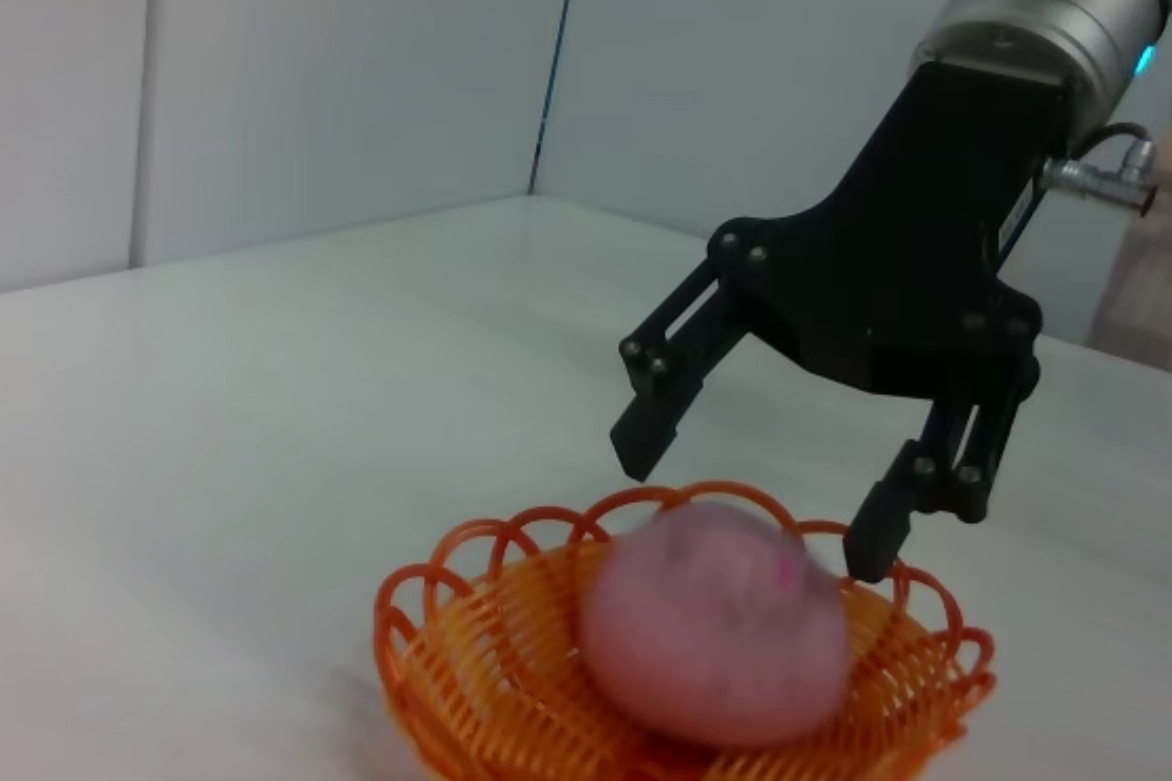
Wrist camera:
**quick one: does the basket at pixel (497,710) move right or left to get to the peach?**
right

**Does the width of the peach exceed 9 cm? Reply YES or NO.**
NO

